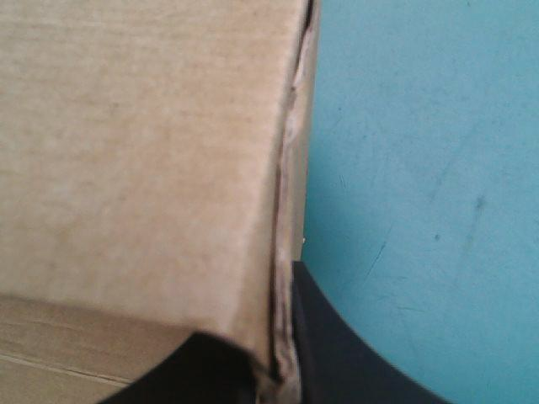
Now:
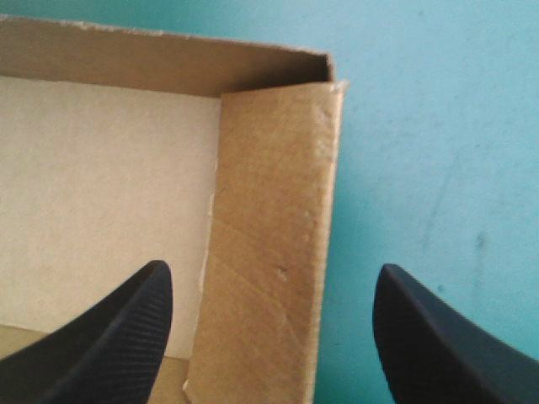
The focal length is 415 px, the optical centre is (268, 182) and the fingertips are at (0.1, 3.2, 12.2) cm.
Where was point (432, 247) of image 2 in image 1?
[437, 201]
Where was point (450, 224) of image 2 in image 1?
[457, 184]
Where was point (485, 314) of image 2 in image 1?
[469, 266]
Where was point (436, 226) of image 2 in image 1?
[444, 184]
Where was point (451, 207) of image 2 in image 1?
[460, 170]
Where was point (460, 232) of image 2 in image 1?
[463, 193]
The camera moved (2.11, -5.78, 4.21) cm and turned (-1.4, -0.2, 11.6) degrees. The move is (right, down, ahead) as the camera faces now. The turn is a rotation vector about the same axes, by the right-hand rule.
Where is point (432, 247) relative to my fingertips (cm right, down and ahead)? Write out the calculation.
In image 1: (437, 201)
Lens distortion: small
With the camera's turn undone = (437, 201) rotated by (1.4, 0.2, -11.6) degrees = (438, 156)
Disparity in y = 156 - 247 = -91 px
Pixels from centre = 156 - 182 = -26 px
Depth = (focal length · move down - pixels from centre · move ahead) / disparity = (415 · (-5.78) - (-26) · 4.21) / (-91) = (-2398.7 - (-109.46)) / (-91) = -2289.24 / (-91) = 25.2 cm
Right of the camera = (x - centre x) · depth / focal length = (432 - 268) · 25.2 / 415 = 10.0 cm
Down from the camera = (y - centre y) · depth / focal length = (247 - 182) · 25.2 / 415 = 3.9 cm
Offset = (right, down, depth) - fingertips = (10.0, 3.9, 25.2) - (0.1, 3.2, 12.2) = (9.9, 0.7, 13.0) cm
Would closing now pinch that exact spot? no
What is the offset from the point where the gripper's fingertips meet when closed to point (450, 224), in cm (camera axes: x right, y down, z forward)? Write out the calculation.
In image 1: (457, 184)
Lens distortion: small
With the camera's turn undone = (457, 184) rotated by (1.4, 0.2, -11.6) degrees = (454, 136)
Disparity in y = 136 - 224 = -88 px
Pixels from centre = 136 - 182 = -46 px
Depth = (focal length · move down - pixels from centre · move ahead) / disparity = (415 · (-5.78) - (-46) · 4.21) / (-88) = (-2398.7 - (-193.66)) / (-88) = -2205.04 / (-88) = 25.1 cm
Right of the camera = (x - centre x) · depth / focal length = (450 - 268) · 25.1 / 415 = 11.0 cm
Down from the camera = (y - centre y) · depth / focal length = (224 - 182) · 25.1 / 415 = 2.5 cm
Offset = (right, down, depth) - fingertips = (11.0, 2.5, 25.1) - (0.1, 3.2, 12.2) = (10.9, -0.7, 12.9) cm
Would closing now pinch that exact spot? no
